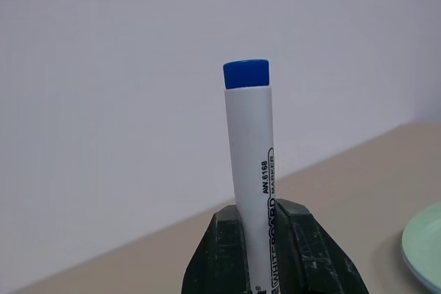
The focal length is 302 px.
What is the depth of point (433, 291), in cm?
26.8
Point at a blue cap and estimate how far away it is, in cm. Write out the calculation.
Pixel: (247, 74)
Opposite edges: (224, 75), (268, 71)
Apparent span = √((268 − 224)² + (75 − 71)²) = 44 px
True span ≈ 1.3 cm
Depth = focal length × true span / apparent span = 302 × 1.3 / 44 = 8.9 cm
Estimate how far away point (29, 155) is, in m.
0.498
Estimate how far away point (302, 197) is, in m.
0.564
